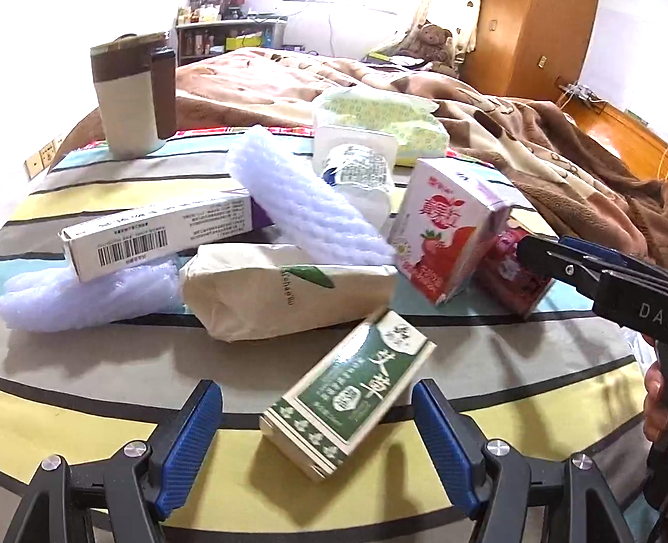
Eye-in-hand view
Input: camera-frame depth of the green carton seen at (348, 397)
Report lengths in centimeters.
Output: 10.3 cm
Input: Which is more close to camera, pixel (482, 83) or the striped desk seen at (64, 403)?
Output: the striped desk seen at (64, 403)
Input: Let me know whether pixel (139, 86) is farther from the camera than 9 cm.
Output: yes
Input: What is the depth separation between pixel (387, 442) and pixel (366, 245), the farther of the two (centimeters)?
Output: 3.7 cm
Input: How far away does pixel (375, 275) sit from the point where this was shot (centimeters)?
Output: 12.6 cm
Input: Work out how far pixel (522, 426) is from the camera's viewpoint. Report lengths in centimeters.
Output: 13.1 cm
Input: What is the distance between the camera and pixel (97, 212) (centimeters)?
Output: 20.1 cm
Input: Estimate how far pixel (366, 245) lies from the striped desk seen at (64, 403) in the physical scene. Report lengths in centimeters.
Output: 17.0 cm
